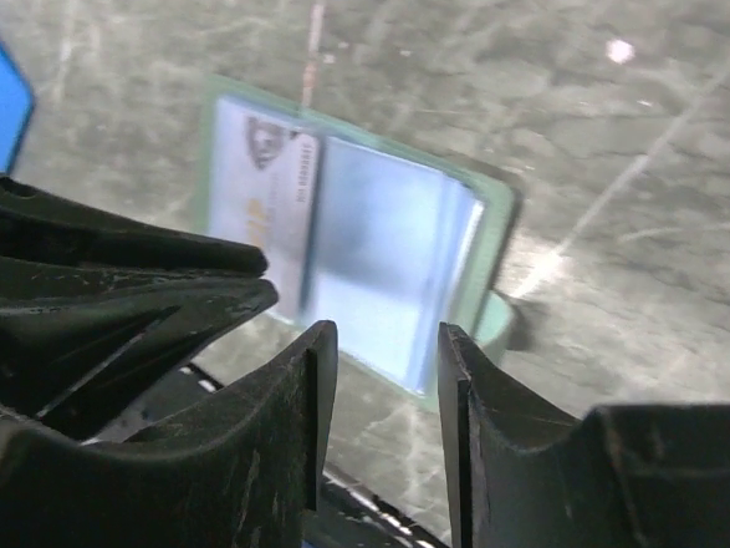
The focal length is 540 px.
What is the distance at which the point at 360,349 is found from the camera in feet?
0.792

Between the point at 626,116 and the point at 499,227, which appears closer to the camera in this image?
the point at 626,116

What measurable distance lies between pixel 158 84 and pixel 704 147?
0.253 m

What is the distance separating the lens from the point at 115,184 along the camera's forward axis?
335mm

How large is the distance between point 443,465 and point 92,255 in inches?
6.56

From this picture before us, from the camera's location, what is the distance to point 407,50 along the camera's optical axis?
0.197 meters

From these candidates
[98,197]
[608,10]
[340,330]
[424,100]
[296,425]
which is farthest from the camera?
[98,197]

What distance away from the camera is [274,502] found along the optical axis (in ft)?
0.262

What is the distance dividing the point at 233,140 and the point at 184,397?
18.3 centimetres

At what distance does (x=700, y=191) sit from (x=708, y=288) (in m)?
0.030

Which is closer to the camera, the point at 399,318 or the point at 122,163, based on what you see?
the point at 399,318

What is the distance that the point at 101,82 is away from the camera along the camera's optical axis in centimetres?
31.3

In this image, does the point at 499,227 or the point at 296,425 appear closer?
the point at 296,425

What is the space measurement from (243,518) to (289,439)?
24 mm

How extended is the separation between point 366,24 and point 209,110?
0.100 metres

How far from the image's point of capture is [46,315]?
157 millimetres

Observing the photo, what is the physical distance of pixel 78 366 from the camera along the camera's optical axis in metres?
0.170

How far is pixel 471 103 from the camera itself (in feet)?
0.616

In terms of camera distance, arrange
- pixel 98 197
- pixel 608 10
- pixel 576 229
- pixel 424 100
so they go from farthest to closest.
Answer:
pixel 98 197
pixel 424 100
pixel 576 229
pixel 608 10

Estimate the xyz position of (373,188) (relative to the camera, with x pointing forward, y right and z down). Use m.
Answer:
(0.212, 0.004, -0.033)

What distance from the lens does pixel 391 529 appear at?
0.275 metres

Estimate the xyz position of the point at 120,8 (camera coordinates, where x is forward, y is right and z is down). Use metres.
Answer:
(0.286, -0.126, -0.138)

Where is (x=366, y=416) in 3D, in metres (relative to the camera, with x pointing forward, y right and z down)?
(0.263, 0.001, 0.069)
